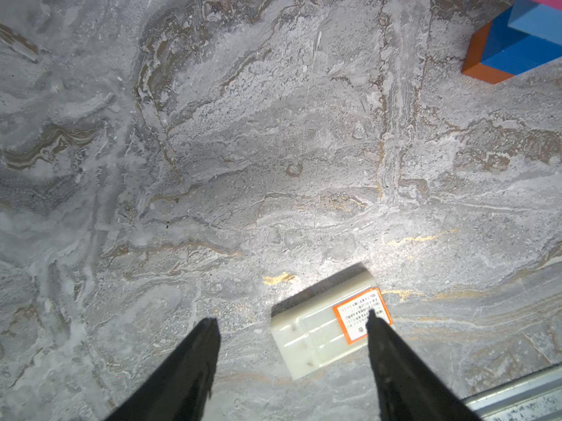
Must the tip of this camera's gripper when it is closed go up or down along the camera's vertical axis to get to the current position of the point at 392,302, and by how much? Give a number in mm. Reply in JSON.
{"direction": "down", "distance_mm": 33}

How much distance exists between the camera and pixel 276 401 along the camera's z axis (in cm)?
22.9

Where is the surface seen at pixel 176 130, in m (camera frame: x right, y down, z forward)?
(-0.085, -0.062, 0.198)

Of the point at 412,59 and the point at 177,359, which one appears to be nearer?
the point at 177,359

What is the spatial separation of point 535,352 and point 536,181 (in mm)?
152

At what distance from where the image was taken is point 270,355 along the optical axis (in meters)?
0.223

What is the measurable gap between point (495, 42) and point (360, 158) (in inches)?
4.65

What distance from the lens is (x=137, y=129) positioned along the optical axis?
19.9 cm

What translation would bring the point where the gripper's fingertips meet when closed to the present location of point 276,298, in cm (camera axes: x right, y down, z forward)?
(-0.9, 2.7, 11.8)

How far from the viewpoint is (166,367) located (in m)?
0.071

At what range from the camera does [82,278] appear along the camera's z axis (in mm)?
217

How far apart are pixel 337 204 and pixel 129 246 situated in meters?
0.182

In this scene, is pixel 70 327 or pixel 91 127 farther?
pixel 70 327

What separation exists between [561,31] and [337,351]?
0.247 meters

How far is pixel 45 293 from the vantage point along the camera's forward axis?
22.0 cm

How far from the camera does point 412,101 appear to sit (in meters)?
0.189

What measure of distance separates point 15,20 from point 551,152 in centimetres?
45.6

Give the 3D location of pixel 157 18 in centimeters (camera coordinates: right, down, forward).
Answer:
(-9.7, -14.4, 18.7)

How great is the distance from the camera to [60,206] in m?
0.209

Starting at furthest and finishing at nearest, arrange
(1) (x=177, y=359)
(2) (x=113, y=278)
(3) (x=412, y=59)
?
(2) (x=113, y=278) → (3) (x=412, y=59) → (1) (x=177, y=359)

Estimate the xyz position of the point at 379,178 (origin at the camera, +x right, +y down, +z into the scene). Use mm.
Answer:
(86, -27, 199)

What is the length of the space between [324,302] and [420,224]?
0.107 meters

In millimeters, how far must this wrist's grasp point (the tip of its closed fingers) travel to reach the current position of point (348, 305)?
113

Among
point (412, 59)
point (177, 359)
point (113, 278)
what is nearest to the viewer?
point (177, 359)

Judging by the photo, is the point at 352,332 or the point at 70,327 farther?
the point at 70,327

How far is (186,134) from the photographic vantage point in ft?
0.650

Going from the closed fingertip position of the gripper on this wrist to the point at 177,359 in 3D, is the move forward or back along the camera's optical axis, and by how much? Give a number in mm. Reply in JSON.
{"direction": "back", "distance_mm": 24}
